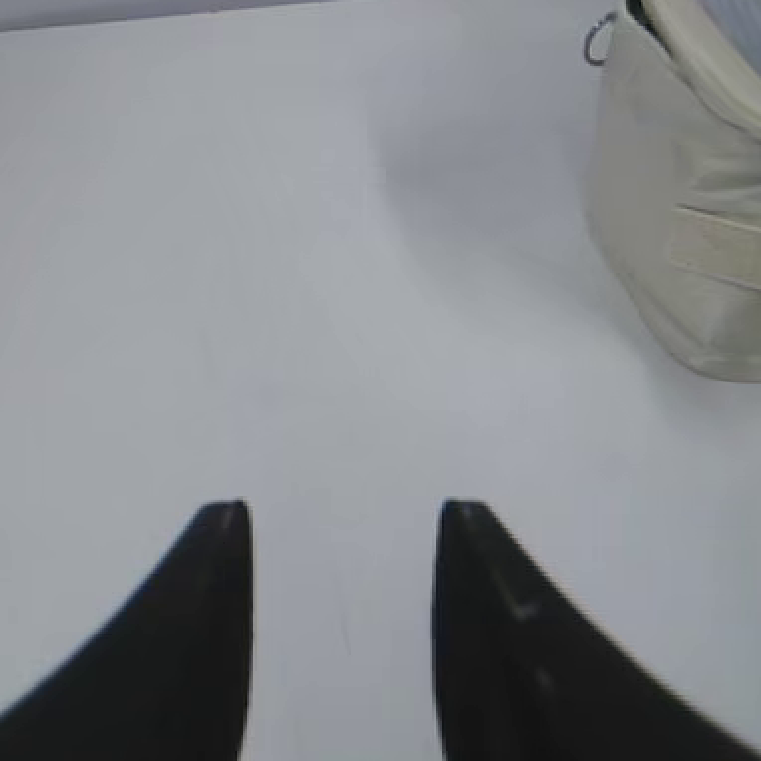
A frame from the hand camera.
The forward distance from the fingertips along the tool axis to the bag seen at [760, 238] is 0.28 meters.
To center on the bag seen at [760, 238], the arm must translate right.
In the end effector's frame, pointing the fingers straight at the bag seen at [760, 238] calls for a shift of 0.17 meters right and 0.04 meters down.
